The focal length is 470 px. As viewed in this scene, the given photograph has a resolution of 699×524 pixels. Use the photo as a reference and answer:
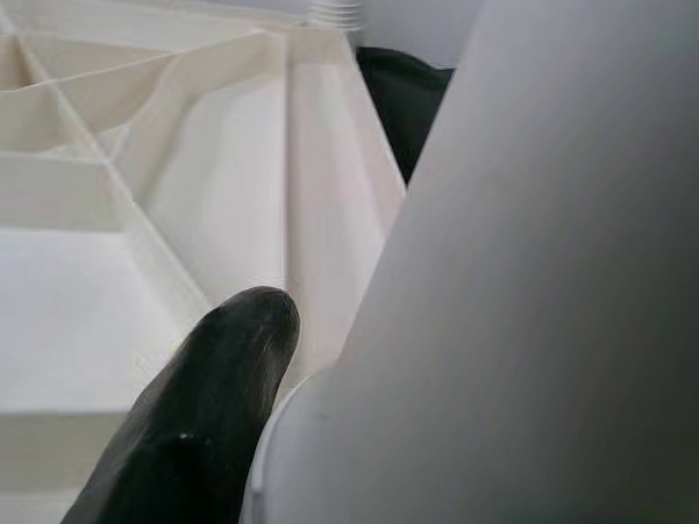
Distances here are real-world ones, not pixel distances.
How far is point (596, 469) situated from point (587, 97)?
0.061 m

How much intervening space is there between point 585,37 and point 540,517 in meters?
0.082

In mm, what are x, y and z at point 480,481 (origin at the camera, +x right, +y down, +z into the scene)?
(23, 39, 83)

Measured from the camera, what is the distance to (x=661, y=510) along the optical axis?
3.09 inches

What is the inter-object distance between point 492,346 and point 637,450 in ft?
0.091

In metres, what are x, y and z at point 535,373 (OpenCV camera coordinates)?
(0.031, 0.019, 0.079)

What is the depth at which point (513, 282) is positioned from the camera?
8.0 cm

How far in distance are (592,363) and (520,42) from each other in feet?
0.196

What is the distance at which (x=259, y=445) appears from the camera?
7.0 cm

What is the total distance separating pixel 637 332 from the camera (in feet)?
0.229

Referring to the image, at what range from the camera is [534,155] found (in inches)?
3.10

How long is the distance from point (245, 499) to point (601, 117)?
7.6cm

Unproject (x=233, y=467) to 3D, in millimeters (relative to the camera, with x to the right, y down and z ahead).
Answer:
(-16, 28, 64)

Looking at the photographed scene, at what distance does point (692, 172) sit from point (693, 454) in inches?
1.74

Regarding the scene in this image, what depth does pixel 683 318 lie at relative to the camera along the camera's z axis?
6.6 centimetres

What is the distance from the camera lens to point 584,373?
7.5 cm

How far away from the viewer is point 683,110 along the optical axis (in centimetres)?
6.3

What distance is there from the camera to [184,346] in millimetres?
76
